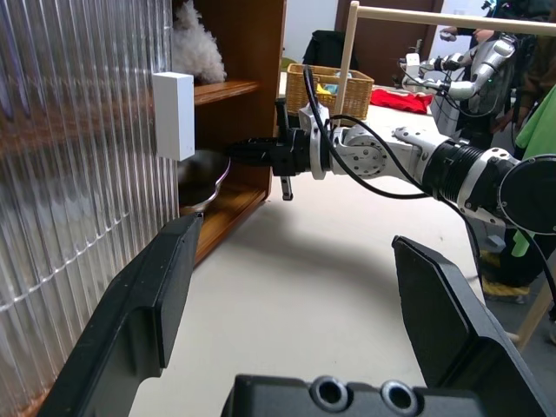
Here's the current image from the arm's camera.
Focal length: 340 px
If I'm looking through this camera, how far away is the surface at (261, 163)?
A. 260 mm
B. 408 mm
C. 166 mm
D. 106 mm
B. 408 mm
Compare the surface at (127, 253) with the surface at (43, 207): which one is closer to the camera?
A. the surface at (43, 207)
B. the surface at (127, 253)
A. the surface at (43, 207)
Checking: how far is the surface at (127, 253) from the surface at (274, 202)?
A. 79 mm
B. 151 mm
C. 290 mm
D. 557 mm
C. 290 mm
Camera-to-surface at (293, 348) range?
A. 276 mm
B. 136 mm
A. 276 mm
Report the depth value at the surface at (215, 288).
A. 1420 mm
B. 537 mm
C. 330 mm
D. 873 mm
C. 330 mm
